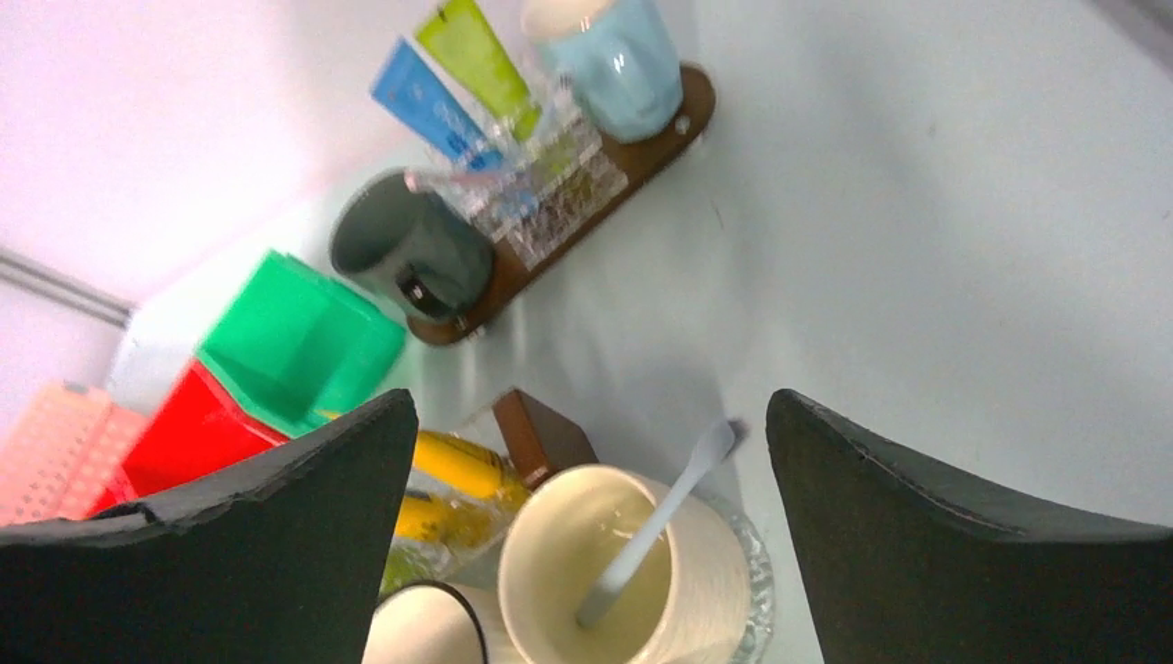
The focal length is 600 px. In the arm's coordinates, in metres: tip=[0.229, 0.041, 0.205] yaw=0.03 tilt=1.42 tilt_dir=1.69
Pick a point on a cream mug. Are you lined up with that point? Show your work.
Cream mug: pixel (674, 621)
Going straight down, the gripper lands at: (796, 534)
Offset right in the image ≈ -0.031 m
Offset up in the image ≈ -0.043 m
Image right, in the arm's axes = (cos(yaw), sin(yaw)) = (cos(0.03), sin(0.03)) = (1.000, 0.030)
Image up, in the arm's axes = (-sin(yaw), cos(yaw)) = (-0.030, 1.000)
Move = offset right · image right + offset up · image up = -0.031 · (1.000, 0.030) + (-0.043) · (-0.030, 1.000) = (-0.030, -0.044) m
Target = tip + move = (0.229, 0.041) + (-0.030, -0.044) = (0.199, -0.003) m
Distance to move = √((-0.030)² + (-0.044)²) = 0.053 m
Lined up (within 0.02 m)? 0.053 ≥ 0.02, so no
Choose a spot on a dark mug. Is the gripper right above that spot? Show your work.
Dark mug: pixel (408, 252)
Going straight down, the gripper lands at: (796, 534)
Offset right in the image ≈ -0.196 m
Offset up in the image ≈ 0.181 m
Image right, in the arm's axes = (cos(yaw), sin(yaw)) = (cos(0.03), sin(0.03)) = (1.000, 0.030)
Image up, in the arm's axes = (-sin(yaw), cos(yaw)) = (-0.030, 1.000)
Move = offset right · image right + offset up · image up = -0.196 · (1.000, 0.030) + 0.181 · (-0.030, 1.000) = (-0.201, 0.175) m
Target = tip + move = (0.229, 0.041) + (-0.201, 0.175) = (0.028, 0.216) m
Distance to move = √((-0.201)² + 0.175²) = 0.267 m
Lined up (within 0.02 m)? 0.267 ≥ 0.02, so no
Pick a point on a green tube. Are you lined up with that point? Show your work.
Green tube: pixel (458, 38)
Going straight down, the gripper lands at: (796, 534)
Offset right in the image ≈ -0.123 m
Offset up in the image ≈ 0.290 m
Image right, in the arm's axes = (cos(yaw), sin(yaw)) = (cos(0.03), sin(0.03)) = (1.000, 0.030)
Image up, in the arm's axes = (-sin(yaw), cos(yaw)) = (-0.030, 1.000)
Move = offset right · image right + offset up · image up = -0.123 · (1.000, 0.030) + 0.290 · (-0.030, 1.000) = (-0.132, 0.286) m
Target = tip + move = (0.229, 0.041) + (-0.132, 0.286) = (0.097, 0.327) m
Distance to move = √((-0.132)² + 0.286²) = 0.315 m
Lined up (within 0.02 m)? 0.315 ≥ 0.02, so no
